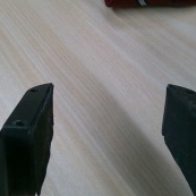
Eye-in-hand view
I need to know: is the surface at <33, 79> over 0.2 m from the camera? no
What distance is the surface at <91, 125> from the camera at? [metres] 0.150 m
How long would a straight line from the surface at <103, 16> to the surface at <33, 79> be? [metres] 0.067 m
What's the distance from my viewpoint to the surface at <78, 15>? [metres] 0.176 m
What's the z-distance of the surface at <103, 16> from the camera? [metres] 0.172 m
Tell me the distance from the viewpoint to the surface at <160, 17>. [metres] 0.165 m
